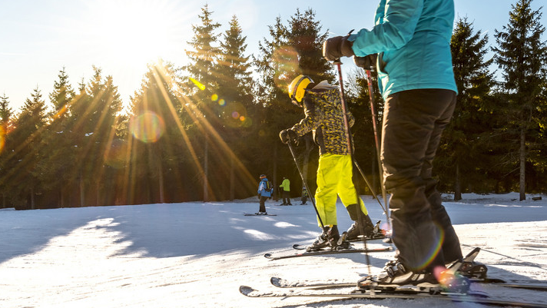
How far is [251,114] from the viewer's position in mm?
28833

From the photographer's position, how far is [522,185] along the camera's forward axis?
23.1 m

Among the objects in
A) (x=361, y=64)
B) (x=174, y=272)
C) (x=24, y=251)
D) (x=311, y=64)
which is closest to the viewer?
(x=361, y=64)

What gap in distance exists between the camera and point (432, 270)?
2447mm

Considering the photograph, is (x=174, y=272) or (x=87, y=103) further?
(x=87, y=103)

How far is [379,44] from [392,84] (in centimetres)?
25

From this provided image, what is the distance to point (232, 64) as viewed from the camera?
97.4 feet

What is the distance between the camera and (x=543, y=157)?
25.4 metres

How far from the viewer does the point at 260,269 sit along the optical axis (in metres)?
4.22

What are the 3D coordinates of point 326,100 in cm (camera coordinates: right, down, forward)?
(67, -69, 552)

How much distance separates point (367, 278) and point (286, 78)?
11.5 ft

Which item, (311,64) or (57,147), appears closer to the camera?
(311,64)

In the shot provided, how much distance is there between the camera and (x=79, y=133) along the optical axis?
117 feet

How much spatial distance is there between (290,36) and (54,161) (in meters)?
21.3

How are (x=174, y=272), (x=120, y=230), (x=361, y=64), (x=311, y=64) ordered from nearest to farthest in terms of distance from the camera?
(x=361, y=64), (x=174, y=272), (x=120, y=230), (x=311, y=64)

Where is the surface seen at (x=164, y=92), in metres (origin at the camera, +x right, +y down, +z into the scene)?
(-8.22, -4.66, 32.02)

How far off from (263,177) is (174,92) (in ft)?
57.5

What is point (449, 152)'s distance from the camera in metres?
26.5

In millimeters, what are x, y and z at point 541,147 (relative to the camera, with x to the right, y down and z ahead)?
(14975, -453, 25039)

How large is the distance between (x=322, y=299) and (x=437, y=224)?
2.64 ft

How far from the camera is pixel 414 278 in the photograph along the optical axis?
245 cm

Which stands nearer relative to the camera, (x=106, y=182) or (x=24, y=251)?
(x=24, y=251)

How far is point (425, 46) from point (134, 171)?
32.9 m
